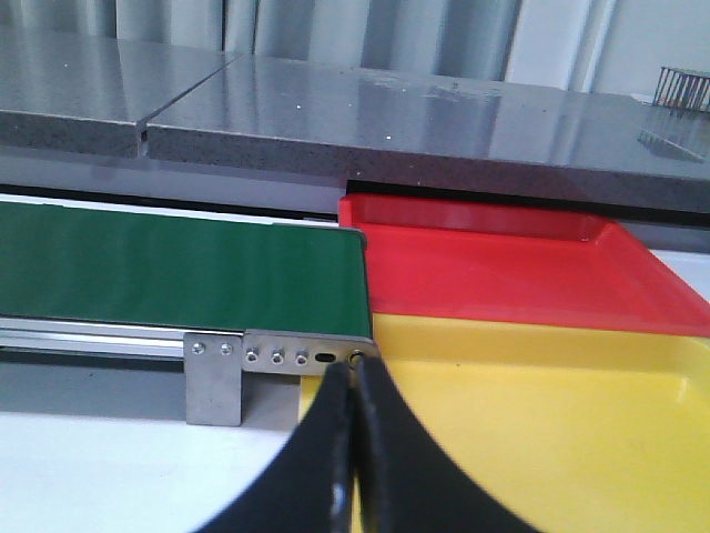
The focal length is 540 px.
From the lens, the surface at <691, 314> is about 47.3 cm away.
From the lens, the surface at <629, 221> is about 65.3 cm away.
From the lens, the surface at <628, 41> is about 115.8 cm away.
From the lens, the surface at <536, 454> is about 34.7 cm away.
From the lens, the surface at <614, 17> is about 113.5 cm away.
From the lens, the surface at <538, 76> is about 117.3 cm away.
